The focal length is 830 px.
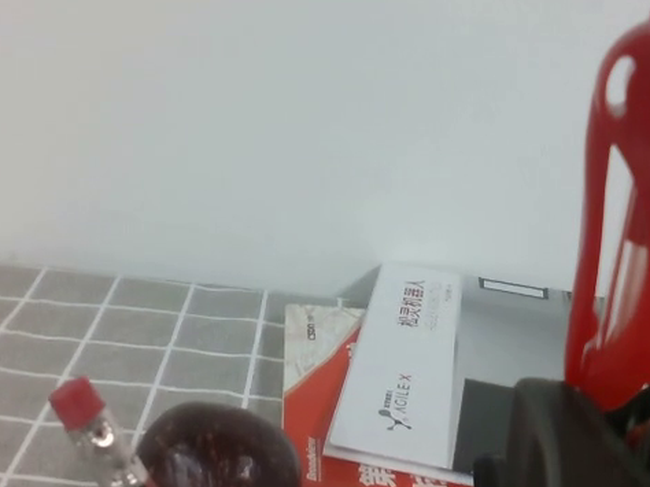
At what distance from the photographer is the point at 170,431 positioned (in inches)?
12.97

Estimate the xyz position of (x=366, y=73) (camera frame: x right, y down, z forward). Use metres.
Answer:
(0.024, -0.098, 0.486)

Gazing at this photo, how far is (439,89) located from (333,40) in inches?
2.67

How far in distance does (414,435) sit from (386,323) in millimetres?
108

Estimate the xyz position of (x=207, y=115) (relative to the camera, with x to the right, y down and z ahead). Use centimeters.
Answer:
(-7.1, -7.7, 50.3)

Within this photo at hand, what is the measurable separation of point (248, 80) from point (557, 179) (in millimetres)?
195

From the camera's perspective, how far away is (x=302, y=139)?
507mm

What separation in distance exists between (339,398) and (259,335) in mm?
107

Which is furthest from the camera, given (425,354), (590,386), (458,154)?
(458,154)

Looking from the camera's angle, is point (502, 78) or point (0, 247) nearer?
point (502, 78)

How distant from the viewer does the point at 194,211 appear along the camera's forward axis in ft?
1.755

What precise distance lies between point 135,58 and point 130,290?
6.11 inches

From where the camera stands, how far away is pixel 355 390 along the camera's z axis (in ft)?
1.351

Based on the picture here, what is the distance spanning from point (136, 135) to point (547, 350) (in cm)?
27.6

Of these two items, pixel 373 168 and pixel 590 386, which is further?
pixel 373 168

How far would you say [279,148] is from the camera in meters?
0.512

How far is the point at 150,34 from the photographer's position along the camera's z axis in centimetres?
47.9

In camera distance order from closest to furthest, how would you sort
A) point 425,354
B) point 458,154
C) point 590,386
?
point 590,386
point 425,354
point 458,154

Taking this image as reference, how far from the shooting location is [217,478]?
31.2 cm

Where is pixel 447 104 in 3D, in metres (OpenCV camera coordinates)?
(0.072, -0.081, 0.494)

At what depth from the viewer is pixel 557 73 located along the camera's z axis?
19.02 inches

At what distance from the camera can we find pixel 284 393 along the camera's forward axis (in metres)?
0.428

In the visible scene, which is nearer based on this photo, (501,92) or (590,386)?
(590,386)
